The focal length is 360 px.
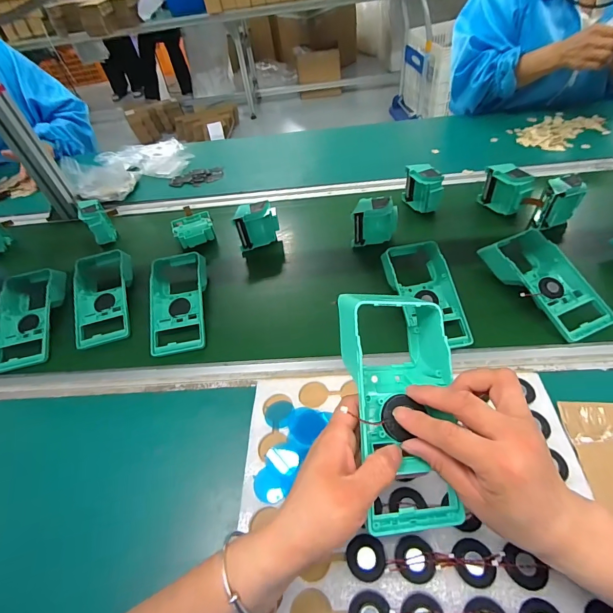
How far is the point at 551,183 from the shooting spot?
60.8 cm

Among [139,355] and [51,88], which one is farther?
[51,88]

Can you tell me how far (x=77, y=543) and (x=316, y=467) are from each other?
591mm

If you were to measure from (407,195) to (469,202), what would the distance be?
0.417ft

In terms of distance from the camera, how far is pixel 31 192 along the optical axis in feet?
3.235

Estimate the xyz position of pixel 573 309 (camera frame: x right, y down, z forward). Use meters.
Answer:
(0.377, 0.004, 0.509)

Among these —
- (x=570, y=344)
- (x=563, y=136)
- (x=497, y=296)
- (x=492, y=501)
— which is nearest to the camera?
(x=492, y=501)

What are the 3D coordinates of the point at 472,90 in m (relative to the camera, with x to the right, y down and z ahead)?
(0.432, -0.562, 0.936)

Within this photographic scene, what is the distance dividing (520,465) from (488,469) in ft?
0.061

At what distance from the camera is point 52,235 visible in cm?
97.1

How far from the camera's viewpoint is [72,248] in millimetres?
1049

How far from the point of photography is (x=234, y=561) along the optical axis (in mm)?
244

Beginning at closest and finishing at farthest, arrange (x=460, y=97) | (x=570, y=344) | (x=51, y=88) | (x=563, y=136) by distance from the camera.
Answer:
(x=570, y=344)
(x=563, y=136)
(x=460, y=97)
(x=51, y=88)

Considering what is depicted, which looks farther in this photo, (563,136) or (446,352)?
(563,136)

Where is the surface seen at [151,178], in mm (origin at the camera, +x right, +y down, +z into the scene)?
(-407, -336, 944)

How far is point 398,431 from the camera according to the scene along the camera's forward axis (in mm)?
277

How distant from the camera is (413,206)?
2.345 feet

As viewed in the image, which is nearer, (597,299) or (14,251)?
(597,299)

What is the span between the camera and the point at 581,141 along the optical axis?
0.827 metres

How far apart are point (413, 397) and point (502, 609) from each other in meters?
0.184

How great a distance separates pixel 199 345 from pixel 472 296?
1.446 ft

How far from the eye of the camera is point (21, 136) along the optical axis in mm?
710

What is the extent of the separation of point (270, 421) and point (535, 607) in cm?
27.7
